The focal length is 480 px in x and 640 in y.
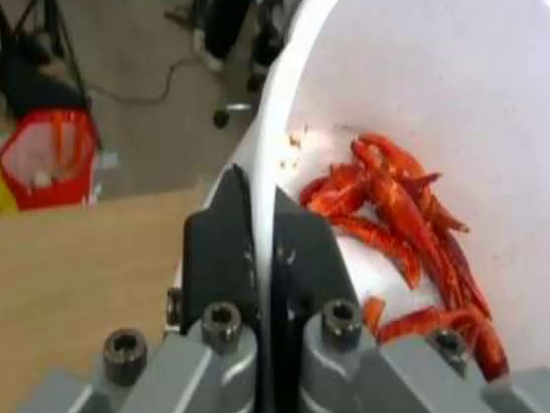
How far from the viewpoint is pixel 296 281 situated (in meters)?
0.11

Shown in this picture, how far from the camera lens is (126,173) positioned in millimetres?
1945

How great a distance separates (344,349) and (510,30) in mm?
155

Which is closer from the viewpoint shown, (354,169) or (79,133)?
(354,169)

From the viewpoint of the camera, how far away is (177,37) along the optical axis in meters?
2.73

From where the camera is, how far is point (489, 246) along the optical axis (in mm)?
240

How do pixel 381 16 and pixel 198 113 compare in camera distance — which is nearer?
pixel 381 16

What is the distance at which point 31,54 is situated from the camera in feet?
6.56

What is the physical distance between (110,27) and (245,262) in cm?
271.8

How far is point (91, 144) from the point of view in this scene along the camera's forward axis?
1.56 metres

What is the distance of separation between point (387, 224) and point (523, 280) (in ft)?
0.22

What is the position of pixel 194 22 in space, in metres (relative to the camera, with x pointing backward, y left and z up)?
(-2.787, 0.480, 0.808)

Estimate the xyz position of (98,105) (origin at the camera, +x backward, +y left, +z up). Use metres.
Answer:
(-2.138, 0.818, 0.351)

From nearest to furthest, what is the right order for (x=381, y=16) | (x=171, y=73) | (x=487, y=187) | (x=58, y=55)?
(x=381, y=16) → (x=487, y=187) → (x=58, y=55) → (x=171, y=73)

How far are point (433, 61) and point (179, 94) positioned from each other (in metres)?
2.29

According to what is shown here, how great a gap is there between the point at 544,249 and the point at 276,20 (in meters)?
1.94

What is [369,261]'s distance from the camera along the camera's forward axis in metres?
0.22

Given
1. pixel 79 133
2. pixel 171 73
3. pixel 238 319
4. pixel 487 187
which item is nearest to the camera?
pixel 238 319

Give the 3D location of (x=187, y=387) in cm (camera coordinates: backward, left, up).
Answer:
(-7.7, 1.4, -2.2)

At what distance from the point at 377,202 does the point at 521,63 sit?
7.0 cm

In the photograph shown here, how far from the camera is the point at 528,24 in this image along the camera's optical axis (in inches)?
8.05

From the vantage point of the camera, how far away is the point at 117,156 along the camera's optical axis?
197.3cm

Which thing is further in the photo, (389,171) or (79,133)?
(79,133)
